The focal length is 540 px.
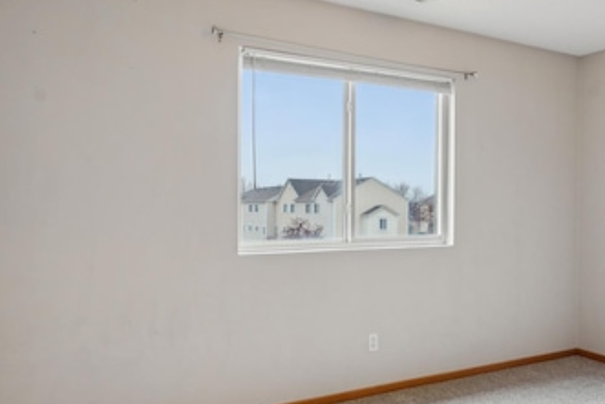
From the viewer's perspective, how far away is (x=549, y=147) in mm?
4241

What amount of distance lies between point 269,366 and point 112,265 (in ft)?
3.48

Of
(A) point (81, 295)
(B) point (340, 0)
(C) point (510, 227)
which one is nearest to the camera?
(A) point (81, 295)

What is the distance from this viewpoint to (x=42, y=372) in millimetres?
2759

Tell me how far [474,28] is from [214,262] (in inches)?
95.8

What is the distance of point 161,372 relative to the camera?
298 cm

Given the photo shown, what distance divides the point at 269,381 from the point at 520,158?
8.29 feet

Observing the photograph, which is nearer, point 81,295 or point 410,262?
point 81,295

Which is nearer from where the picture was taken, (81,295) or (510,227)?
(81,295)

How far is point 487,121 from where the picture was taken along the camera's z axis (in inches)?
156

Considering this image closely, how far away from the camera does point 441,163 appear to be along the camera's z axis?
3852mm

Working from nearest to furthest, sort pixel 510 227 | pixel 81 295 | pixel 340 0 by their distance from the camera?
pixel 81 295
pixel 340 0
pixel 510 227

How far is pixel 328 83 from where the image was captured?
351 cm

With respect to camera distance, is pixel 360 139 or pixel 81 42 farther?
pixel 360 139

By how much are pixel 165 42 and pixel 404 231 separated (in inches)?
76.9

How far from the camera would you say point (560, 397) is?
335 cm

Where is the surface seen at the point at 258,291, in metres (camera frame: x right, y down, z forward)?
(-0.24, 0.53, 3.21)

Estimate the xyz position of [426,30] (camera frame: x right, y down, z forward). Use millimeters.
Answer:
(885, -1202, 3730)

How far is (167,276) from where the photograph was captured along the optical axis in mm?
3000

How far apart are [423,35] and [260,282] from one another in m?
2.02

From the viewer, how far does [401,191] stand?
12.4 ft

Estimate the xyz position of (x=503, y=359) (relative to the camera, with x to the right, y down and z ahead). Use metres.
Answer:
(1.57, 1.22, 4.01)

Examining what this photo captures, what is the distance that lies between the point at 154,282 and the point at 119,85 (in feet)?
3.40
